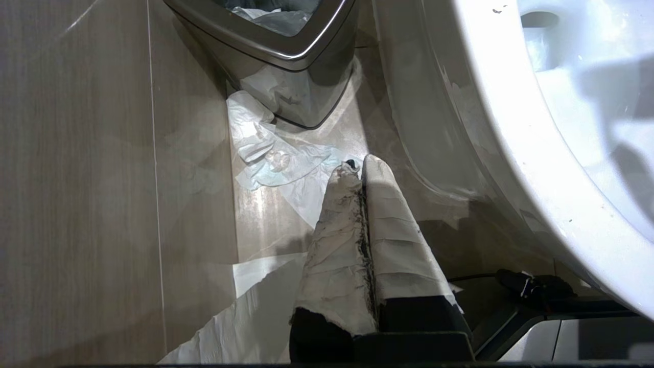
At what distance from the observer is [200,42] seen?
19.15 inches

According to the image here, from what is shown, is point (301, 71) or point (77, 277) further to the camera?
point (301, 71)

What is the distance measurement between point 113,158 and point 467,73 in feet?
1.14

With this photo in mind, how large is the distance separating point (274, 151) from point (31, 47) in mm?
445

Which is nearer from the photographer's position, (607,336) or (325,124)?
(607,336)

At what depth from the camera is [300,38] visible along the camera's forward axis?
15.86 inches

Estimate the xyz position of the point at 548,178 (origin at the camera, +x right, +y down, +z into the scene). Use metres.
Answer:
(0.165, -0.008, 0.247)

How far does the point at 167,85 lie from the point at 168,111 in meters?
0.04

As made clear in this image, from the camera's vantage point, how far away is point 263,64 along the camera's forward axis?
1.412ft

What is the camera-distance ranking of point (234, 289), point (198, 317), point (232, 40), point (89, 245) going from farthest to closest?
point (234, 289) → point (198, 317) → point (232, 40) → point (89, 245)

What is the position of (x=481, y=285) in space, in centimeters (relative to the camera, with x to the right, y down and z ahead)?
(28.1, 17.6, 60.9)

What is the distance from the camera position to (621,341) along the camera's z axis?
1.375 feet

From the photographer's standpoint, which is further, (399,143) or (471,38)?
(399,143)

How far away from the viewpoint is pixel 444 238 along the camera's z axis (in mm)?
709

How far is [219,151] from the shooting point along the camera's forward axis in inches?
25.70

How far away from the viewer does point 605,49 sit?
0.43m

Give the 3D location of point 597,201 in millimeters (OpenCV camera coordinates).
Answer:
(200, 9, 245)

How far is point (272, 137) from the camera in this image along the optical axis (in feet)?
2.23

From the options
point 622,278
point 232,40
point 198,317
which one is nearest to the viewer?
point 622,278

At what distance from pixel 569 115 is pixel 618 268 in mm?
256

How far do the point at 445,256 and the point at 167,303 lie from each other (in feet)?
1.74

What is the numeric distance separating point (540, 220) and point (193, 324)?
45.9 cm

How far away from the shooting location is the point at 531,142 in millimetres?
250
